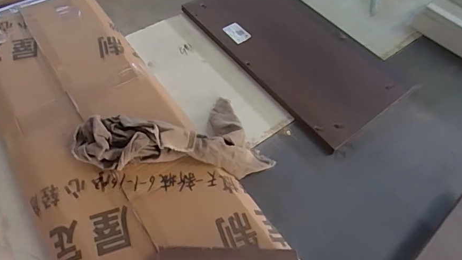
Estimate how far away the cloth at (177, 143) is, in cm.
60.7
